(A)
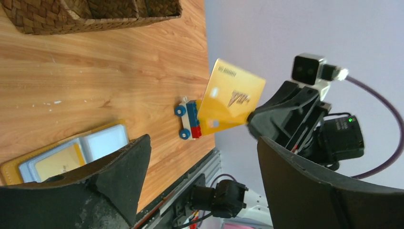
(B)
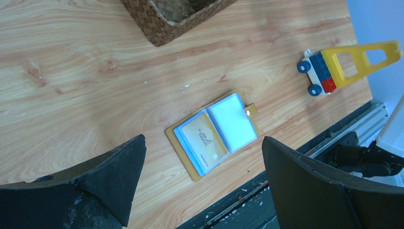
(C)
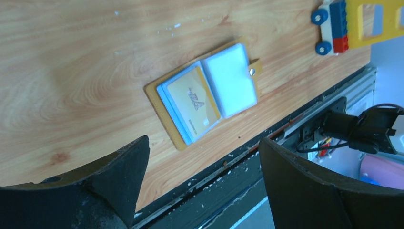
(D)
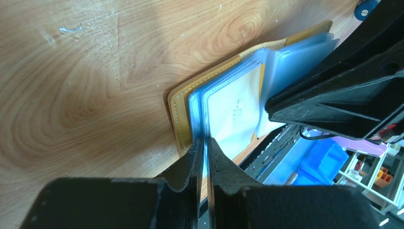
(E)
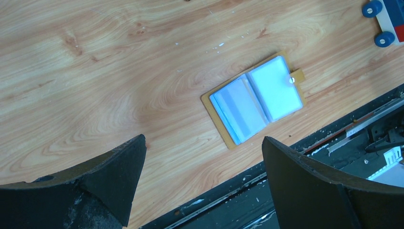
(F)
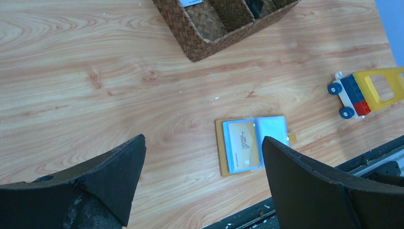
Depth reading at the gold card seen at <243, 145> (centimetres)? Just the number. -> 38.3
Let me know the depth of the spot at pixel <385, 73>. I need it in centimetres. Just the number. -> 40.1
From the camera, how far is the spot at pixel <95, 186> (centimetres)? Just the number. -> 8.0
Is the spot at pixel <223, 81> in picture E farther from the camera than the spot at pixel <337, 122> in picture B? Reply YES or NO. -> NO
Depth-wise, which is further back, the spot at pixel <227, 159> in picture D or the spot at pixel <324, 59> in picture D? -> spot at pixel <324, 59> in picture D
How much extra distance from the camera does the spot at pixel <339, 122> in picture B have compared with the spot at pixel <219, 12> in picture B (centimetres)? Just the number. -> 16.3
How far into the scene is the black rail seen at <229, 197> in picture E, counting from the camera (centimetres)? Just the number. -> 36.3
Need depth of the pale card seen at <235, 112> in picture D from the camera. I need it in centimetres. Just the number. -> 15.4
